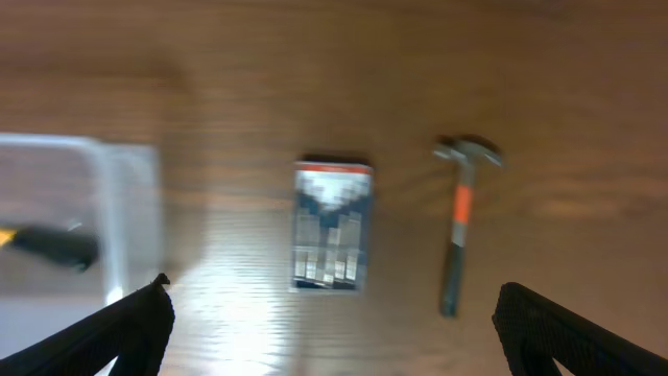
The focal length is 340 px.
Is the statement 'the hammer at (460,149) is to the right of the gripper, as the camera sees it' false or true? True
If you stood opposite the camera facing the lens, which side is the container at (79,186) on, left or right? Right
